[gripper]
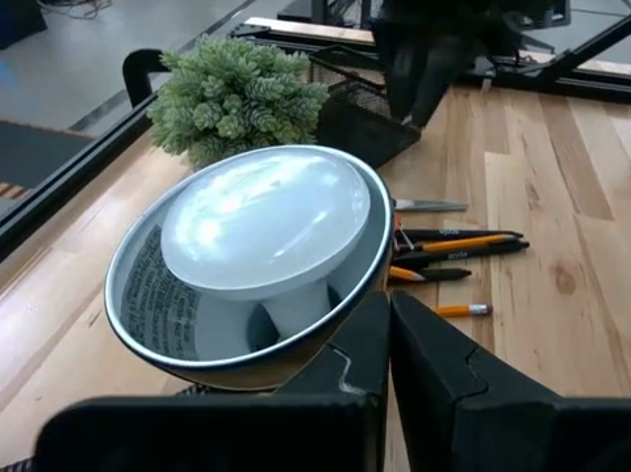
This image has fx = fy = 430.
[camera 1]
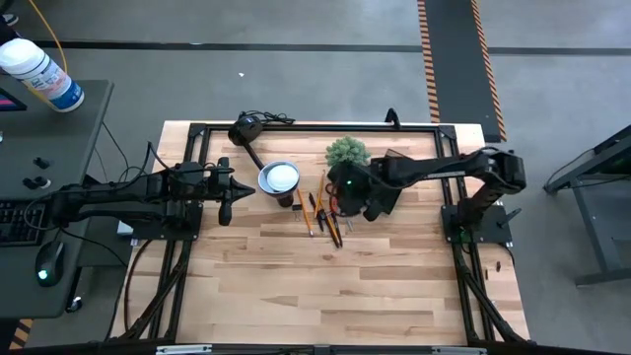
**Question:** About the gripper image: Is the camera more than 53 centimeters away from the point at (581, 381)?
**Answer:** no

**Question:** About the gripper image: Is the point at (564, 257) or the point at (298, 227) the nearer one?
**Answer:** the point at (298, 227)

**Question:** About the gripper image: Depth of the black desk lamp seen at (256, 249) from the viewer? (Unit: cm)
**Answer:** approximately 17.0 centimeters

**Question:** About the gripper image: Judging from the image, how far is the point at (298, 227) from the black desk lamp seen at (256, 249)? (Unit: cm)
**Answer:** approximately 1.8 centimeters

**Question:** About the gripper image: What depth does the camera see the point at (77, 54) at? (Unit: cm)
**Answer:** approximately 279.6 centimeters

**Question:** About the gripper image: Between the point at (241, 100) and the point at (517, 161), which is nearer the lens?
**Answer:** the point at (241, 100)

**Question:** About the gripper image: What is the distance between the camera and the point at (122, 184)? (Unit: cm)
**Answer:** approximately 46.3 centimeters

